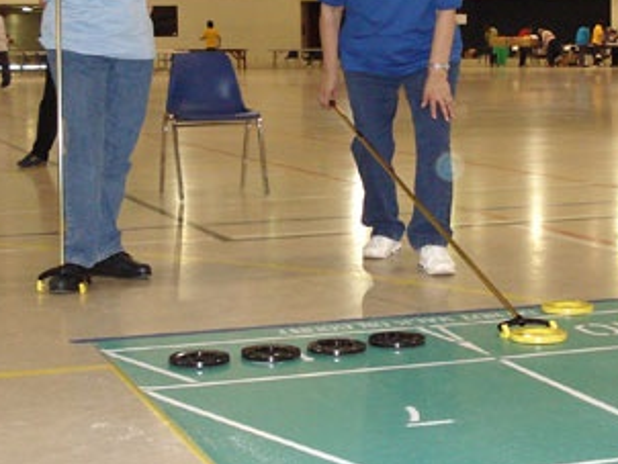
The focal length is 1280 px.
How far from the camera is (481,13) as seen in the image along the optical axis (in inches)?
1930

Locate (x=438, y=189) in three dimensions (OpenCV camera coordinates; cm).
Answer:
(53, -18, 522)

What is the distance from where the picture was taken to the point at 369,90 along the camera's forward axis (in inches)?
208

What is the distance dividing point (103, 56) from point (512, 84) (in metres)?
20.6

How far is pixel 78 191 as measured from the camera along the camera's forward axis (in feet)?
15.6

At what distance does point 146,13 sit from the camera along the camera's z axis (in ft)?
16.2

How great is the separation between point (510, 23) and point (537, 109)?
3349 cm

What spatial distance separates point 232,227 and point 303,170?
8.99 feet

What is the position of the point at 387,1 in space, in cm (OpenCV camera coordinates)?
(32, -94, 514)

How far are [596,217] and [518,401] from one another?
3441 mm

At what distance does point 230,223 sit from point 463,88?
16.7 meters

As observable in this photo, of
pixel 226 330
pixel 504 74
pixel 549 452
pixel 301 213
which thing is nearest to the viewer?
pixel 549 452

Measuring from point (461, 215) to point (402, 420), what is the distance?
3.66 meters

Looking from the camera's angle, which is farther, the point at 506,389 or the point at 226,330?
the point at 226,330

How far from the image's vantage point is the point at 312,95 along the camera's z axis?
71.2ft

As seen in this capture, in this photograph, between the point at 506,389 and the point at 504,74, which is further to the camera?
the point at 504,74

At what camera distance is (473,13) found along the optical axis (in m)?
49.2

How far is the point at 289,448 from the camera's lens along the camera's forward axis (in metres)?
2.82

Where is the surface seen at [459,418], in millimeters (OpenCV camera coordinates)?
(353, 436, 3032)

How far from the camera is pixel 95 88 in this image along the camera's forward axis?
4763mm

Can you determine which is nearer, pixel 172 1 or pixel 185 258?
pixel 185 258

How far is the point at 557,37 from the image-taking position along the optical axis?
47.7 metres

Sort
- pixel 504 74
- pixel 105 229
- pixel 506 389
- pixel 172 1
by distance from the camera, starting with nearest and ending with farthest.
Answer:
pixel 506 389
pixel 105 229
pixel 504 74
pixel 172 1
